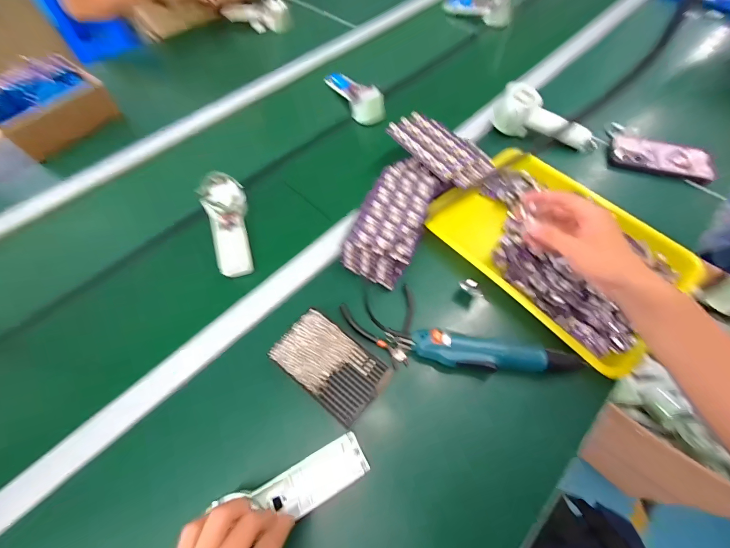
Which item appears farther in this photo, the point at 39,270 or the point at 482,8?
the point at 482,8

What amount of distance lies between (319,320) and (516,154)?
1.447 ft

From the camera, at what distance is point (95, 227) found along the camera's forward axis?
0.64m

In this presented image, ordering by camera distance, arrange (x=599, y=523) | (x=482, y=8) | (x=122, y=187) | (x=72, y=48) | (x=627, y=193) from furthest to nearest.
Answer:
(x=72, y=48) → (x=482, y=8) → (x=122, y=187) → (x=627, y=193) → (x=599, y=523)

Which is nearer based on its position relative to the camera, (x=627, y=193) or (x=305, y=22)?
(x=627, y=193)

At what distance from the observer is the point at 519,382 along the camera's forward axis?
43.9cm

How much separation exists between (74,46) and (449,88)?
2.36 m

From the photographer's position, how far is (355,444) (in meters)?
0.35

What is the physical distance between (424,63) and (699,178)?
2.190 feet

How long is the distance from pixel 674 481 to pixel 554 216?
69.4 centimetres

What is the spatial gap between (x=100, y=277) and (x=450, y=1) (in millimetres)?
1118

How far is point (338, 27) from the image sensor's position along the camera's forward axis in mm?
865

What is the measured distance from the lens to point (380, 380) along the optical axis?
0.38m

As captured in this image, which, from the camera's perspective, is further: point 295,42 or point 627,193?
point 295,42

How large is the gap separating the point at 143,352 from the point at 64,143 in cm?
47.6

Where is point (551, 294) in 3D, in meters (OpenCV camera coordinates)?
(0.251, 0.027, 0.414)

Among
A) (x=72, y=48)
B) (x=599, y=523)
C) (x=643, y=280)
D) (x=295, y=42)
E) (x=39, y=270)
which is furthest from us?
(x=72, y=48)

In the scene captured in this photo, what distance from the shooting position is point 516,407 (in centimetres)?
45.0

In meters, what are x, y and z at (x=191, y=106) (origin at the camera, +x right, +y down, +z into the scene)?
(-0.530, -0.510, 0.937)

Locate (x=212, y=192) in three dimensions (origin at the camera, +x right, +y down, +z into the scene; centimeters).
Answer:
(-24.7, -13.2, 49.8)

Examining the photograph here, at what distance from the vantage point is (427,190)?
45.6 cm

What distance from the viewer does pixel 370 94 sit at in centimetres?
62.3

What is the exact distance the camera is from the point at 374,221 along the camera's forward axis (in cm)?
43.1
